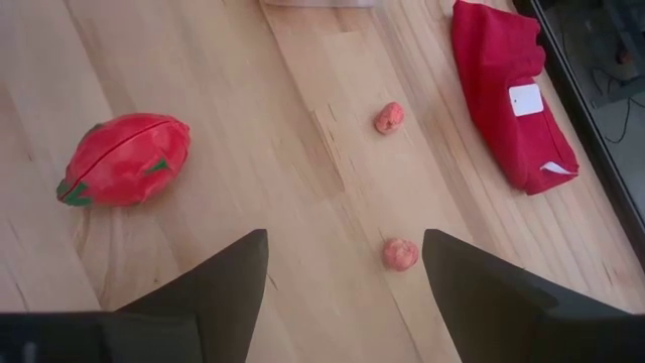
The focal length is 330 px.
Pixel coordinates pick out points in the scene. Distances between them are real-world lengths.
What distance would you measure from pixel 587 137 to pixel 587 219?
0.12 metres

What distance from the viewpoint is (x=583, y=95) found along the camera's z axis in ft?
1.46

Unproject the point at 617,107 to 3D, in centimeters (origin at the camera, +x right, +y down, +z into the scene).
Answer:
(43.4, -11.2, 47.0)

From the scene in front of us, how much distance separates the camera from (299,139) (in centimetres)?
26.9

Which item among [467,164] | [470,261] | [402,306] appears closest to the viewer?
[470,261]

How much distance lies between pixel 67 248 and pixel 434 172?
0.30 m

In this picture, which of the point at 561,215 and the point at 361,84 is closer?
the point at 361,84

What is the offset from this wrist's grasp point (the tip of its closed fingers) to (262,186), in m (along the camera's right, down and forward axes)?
(-0.053, -0.017, 0.137)

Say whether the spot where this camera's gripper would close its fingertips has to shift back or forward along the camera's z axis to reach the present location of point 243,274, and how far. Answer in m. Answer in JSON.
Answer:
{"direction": "back", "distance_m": 0.030}

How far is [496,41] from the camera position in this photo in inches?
14.11

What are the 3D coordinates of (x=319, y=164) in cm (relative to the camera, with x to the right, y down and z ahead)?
(0.1, -1.6, 27.1)

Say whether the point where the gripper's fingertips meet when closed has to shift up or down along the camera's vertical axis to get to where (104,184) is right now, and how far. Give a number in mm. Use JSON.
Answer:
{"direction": "up", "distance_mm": 19}

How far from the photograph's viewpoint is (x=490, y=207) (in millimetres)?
350

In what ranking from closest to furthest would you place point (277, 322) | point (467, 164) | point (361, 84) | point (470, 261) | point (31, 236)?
point (470, 261) → point (31, 236) → point (277, 322) → point (361, 84) → point (467, 164)

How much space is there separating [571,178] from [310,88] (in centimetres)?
34.6

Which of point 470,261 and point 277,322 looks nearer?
point 470,261

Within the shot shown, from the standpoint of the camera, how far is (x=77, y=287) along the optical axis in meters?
0.19

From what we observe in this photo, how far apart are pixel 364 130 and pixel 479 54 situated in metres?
0.17

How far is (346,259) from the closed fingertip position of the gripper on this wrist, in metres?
0.16

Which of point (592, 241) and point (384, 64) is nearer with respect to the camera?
point (384, 64)

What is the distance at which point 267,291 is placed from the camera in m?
0.23

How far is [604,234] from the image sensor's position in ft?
1.42

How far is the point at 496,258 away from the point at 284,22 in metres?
0.27

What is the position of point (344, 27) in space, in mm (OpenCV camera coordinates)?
(24, -152, 316)

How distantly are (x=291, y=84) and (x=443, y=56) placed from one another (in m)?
0.20

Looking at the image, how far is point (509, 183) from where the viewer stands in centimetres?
37.2

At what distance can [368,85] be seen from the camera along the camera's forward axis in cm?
31.3
